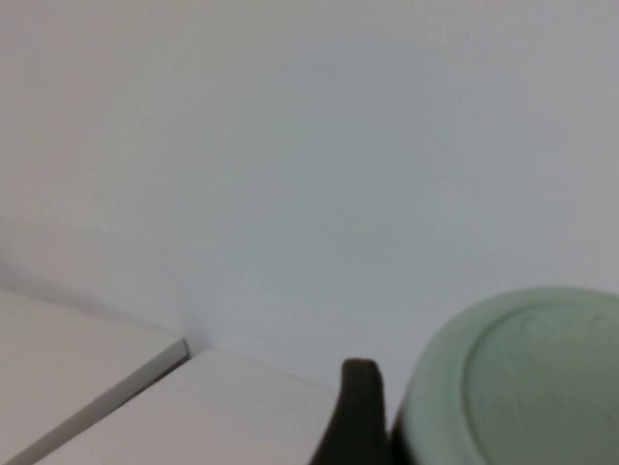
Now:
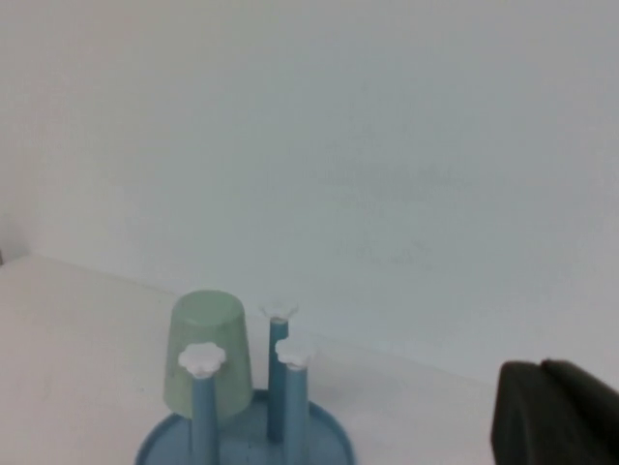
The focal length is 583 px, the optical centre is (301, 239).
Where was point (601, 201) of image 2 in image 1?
out of view
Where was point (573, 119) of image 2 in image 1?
out of view
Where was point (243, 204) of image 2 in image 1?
[410, 327]
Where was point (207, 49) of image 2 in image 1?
[353, 172]
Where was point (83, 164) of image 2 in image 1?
[247, 278]
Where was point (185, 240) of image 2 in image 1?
[352, 357]
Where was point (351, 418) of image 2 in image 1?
out of view
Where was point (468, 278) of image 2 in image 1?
out of view
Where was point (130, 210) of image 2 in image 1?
[295, 323]
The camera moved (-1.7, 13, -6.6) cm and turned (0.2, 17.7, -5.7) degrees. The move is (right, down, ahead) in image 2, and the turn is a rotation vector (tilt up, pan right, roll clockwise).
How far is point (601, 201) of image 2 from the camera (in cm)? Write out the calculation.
Same point in image 1: out of view, so can't triangulate
Depth by eye ≈ 47.5 cm
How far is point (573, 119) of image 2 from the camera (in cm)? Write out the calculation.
Same point in image 1: out of view, so can't triangulate
Depth by eye ≈ 46.2 cm
